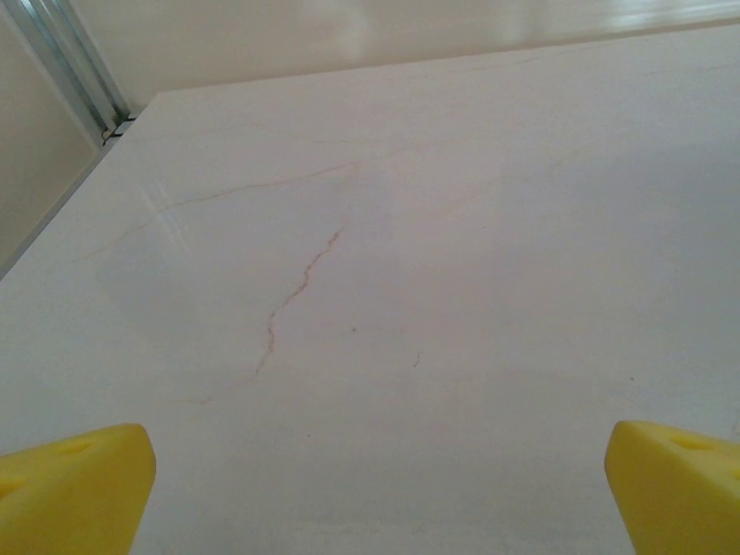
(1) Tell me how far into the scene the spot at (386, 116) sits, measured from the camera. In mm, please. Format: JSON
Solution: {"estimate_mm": 341}
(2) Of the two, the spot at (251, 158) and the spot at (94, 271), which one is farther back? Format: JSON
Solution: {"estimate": "spot at (251, 158)"}
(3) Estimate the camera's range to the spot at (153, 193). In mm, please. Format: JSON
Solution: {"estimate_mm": 317}
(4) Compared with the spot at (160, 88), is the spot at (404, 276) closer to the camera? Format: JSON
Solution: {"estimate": true}
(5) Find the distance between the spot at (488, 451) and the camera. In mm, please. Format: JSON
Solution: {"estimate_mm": 162}
